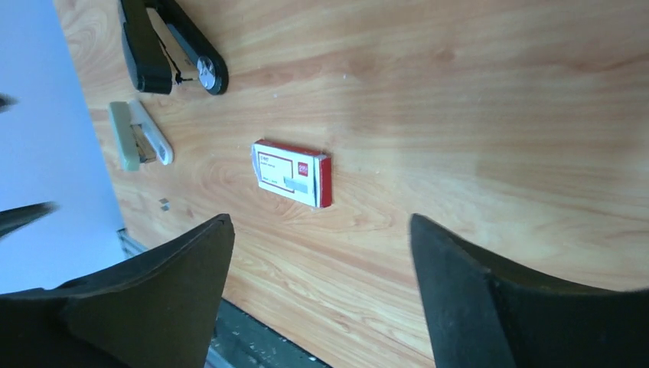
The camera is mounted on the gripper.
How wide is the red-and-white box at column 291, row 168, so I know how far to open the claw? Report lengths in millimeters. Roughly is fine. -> 41 millimeters
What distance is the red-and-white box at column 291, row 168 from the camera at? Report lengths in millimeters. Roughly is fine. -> 244 millimeters
